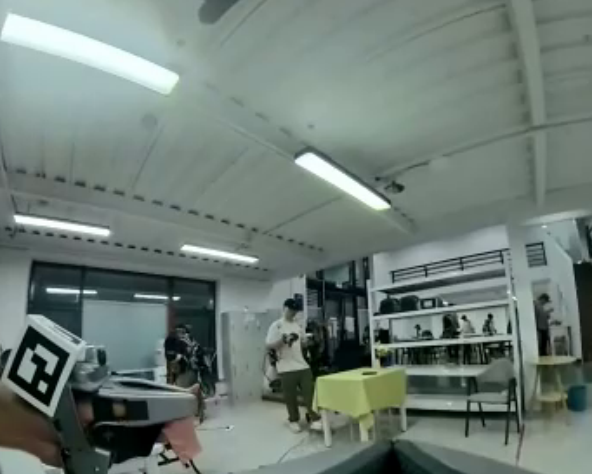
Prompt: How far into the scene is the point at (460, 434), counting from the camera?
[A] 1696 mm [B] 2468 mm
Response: [A]

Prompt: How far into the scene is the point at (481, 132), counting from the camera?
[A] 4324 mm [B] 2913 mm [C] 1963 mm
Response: [C]

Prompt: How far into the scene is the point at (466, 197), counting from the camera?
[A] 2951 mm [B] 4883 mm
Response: [A]

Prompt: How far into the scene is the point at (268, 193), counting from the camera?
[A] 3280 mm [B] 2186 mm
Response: [A]

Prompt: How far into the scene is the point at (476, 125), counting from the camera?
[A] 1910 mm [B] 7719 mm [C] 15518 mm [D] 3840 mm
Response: [A]

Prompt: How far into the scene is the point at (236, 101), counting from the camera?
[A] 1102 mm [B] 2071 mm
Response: [B]

